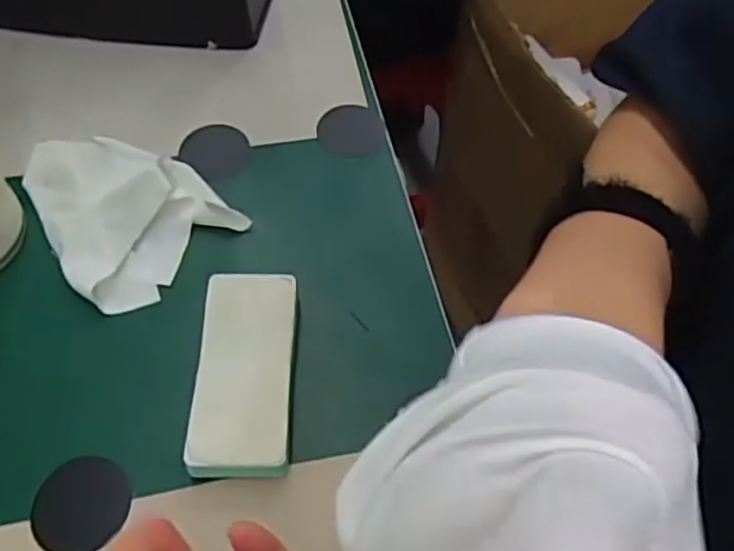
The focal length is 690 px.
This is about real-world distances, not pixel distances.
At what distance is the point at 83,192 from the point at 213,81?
0.117 metres

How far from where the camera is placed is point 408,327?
322 mm

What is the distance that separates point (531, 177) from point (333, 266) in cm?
35.1

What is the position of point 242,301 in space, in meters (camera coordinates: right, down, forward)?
(-0.056, 0.011, 0.309)

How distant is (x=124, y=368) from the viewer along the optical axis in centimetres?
31.3

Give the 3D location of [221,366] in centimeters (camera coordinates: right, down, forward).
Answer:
(-6.1, 3.8, 29.1)

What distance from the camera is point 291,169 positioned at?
0.366 meters

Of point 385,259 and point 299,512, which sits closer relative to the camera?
point 299,512

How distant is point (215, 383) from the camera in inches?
11.26

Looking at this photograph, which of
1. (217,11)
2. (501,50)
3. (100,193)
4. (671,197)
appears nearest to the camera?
(671,197)

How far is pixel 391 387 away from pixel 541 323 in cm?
11.8

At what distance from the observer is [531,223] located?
0.668m

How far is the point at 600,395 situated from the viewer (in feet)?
0.456

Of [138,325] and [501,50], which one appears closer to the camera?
[138,325]

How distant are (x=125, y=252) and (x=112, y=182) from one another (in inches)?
1.55

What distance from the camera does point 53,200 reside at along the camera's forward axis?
34.2cm

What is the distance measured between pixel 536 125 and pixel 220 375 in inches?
15.60

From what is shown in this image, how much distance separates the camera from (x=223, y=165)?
0.367 meters

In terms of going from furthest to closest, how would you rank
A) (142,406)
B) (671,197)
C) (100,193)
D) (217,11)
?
(217,11) > (100,193) > (142,406) > (671,197)

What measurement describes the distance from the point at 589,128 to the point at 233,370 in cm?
37.5

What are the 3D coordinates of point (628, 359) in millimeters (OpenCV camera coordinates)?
(70, 22, 188)

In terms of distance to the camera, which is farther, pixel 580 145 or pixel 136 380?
pixel 580 145

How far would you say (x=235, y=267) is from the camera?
0.336 metres
